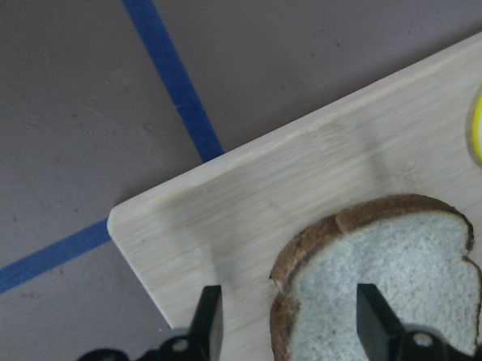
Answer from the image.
Prompt: Is the bread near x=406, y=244 further left than the gripper is?
Response: Nope

Prompt: Tell me the up/down offset of the bread relative to the end effector's line of sight in the wrist image. (in inches) Tell me briefly.
Response: Looks like 1.0 inches up.

Prompt: Depth of the bread from the viewer? (in inches) Answer in a sentence.
Response: The depth is 6.4 inches.

